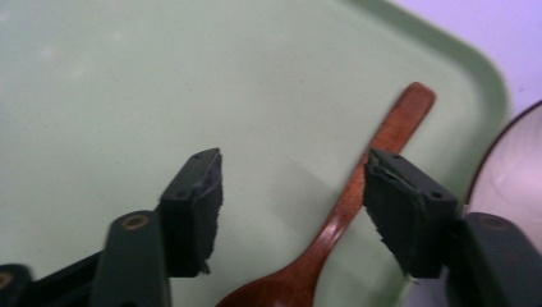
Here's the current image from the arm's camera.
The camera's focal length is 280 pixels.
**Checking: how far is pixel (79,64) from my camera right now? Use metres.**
0.163

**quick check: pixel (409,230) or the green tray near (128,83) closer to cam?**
pixel (409,230)

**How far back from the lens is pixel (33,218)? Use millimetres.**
136

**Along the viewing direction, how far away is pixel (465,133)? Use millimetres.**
141

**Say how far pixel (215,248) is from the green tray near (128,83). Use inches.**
4.1

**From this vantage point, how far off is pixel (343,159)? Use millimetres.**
140

